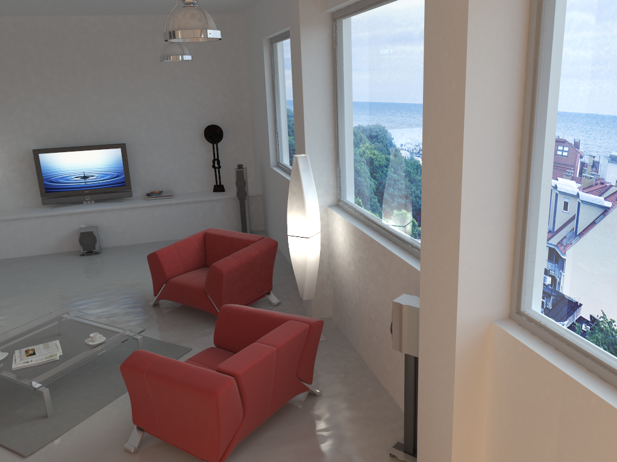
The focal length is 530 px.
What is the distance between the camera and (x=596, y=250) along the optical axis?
85.1 inches

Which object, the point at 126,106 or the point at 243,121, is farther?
the point at 243,121

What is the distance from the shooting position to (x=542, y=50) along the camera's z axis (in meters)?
2.33

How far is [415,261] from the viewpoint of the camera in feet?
11.9

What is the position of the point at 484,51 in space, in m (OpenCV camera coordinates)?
(0.77, -0.79, 2.34)

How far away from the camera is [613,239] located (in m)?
2.08

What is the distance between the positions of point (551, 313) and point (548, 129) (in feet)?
2.76

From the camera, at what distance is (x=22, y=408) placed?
4.24 m

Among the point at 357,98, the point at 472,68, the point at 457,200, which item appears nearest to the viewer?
the point at 472,68

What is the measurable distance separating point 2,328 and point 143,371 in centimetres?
315

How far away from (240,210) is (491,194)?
635 centimetres

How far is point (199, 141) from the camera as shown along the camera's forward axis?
29.6 feet

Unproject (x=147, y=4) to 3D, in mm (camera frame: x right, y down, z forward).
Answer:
(-2192, -3086, 7268)

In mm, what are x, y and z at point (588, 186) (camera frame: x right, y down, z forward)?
(1134, -182, 2165)

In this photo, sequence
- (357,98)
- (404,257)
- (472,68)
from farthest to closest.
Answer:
(357,98) > (404,257) > (472,68)

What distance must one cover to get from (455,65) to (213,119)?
705cm

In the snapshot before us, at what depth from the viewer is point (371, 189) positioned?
4.47m

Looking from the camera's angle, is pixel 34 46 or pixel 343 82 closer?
pixel 343 82

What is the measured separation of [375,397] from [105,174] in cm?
616

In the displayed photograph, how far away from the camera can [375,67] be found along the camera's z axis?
411 centimetres

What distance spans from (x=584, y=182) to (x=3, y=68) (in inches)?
332

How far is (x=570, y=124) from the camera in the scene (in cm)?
222

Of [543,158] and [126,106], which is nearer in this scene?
[543,158]
